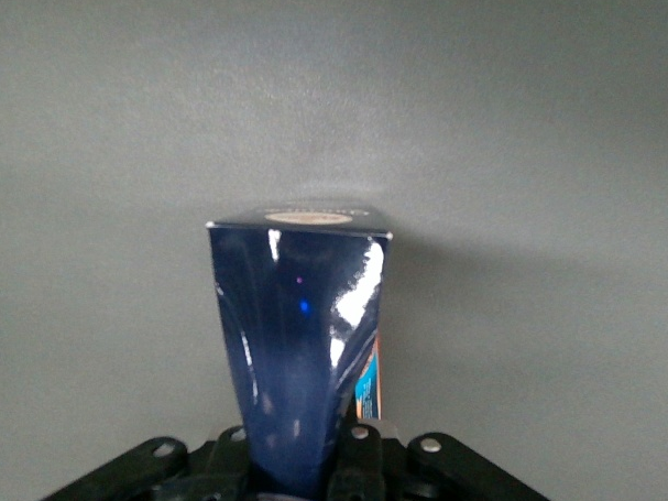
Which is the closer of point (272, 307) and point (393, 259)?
point (272, 307)

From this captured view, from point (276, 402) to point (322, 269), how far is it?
0.033 meters

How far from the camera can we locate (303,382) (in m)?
0.096

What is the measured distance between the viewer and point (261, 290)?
3.72 inches

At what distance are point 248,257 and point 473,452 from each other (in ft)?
0.239

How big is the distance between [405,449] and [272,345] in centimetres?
5.1

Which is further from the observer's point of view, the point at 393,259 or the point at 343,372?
the point at 393,259

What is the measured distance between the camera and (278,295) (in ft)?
0.309

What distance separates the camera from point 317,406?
97mm

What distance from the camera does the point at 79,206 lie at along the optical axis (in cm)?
18.4

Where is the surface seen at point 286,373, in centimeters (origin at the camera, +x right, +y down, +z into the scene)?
(-1.1, 2.8, 9.6)

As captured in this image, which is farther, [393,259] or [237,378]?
[393,259]

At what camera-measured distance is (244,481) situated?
94 mm

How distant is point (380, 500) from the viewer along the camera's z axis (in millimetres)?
83

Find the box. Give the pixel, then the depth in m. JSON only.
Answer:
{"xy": [302, 338], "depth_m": 0.095}

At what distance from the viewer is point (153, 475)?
0.101m

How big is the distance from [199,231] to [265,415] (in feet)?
0.353

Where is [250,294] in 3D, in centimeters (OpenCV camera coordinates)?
(-1.9, 1.0, 9.5)
